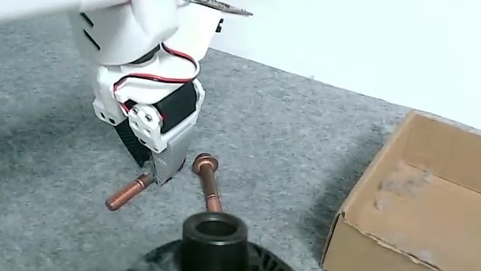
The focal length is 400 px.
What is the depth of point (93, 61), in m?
0.25
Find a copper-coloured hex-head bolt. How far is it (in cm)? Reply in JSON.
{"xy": [122, 197], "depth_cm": 28.9}
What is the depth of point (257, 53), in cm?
51.3
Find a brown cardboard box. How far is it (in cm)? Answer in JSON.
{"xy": [417, 236], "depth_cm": 28.8}
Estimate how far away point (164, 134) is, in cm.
25.4
